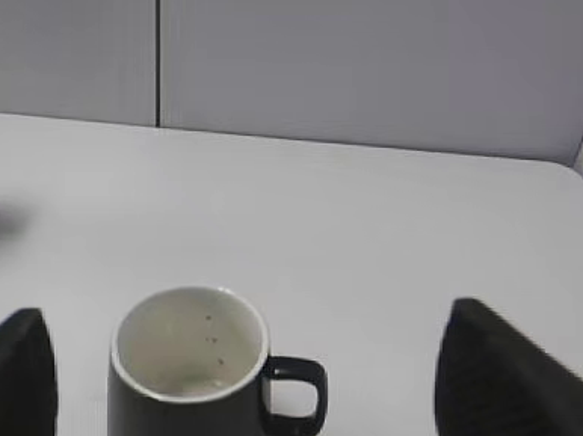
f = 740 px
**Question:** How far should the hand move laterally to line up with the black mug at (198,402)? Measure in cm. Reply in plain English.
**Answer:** Just about 2.1 cm left.

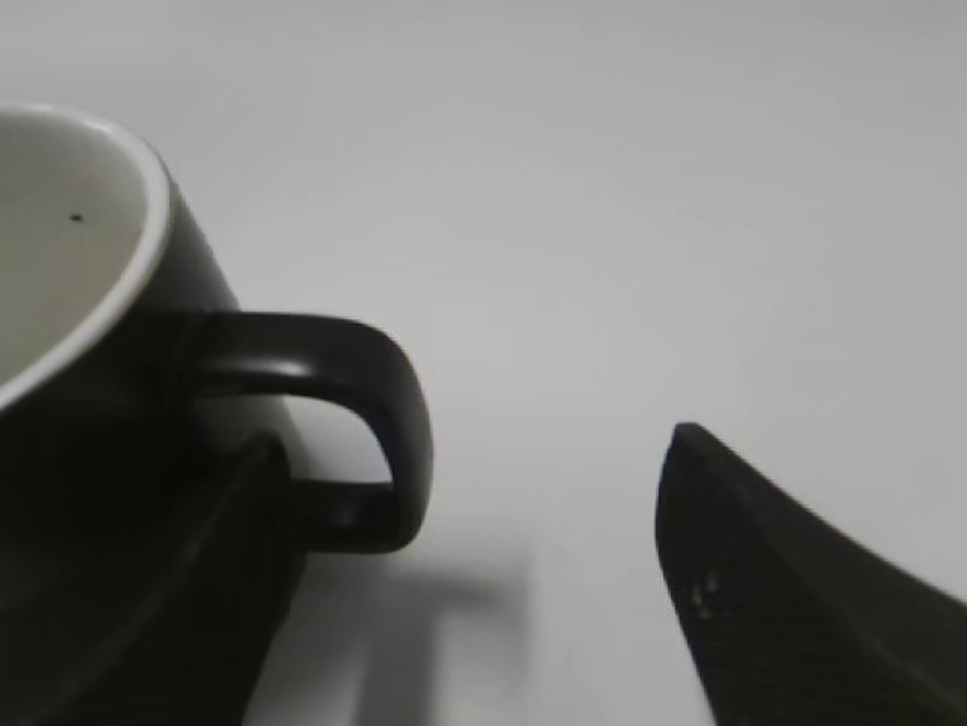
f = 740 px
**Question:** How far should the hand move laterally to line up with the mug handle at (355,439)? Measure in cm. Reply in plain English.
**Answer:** Just about 2.9 cm left.

